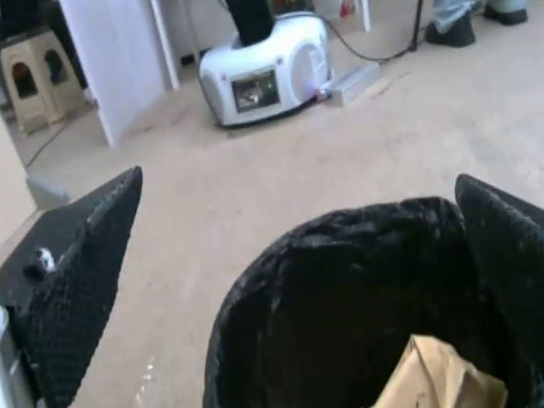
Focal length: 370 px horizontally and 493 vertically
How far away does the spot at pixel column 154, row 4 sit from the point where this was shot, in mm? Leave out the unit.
2005
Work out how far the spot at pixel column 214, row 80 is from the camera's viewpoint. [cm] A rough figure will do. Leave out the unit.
136
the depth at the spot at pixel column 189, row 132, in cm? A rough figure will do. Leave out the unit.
157
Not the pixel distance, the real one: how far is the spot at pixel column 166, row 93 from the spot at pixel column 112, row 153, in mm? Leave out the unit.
617
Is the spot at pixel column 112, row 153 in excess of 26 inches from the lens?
yep
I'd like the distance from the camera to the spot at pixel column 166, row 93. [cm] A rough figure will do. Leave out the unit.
217
